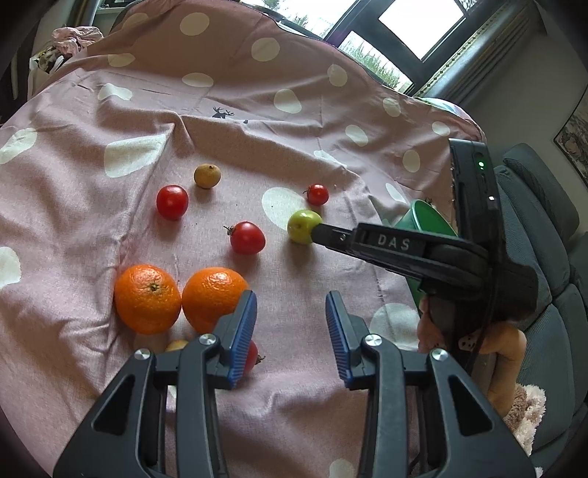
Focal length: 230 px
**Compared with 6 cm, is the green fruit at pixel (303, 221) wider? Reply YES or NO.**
NO

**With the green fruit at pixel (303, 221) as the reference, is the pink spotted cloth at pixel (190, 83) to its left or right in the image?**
left

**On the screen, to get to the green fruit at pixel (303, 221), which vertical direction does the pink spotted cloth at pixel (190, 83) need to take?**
down

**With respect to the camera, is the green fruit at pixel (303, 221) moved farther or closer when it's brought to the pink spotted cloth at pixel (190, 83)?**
farther

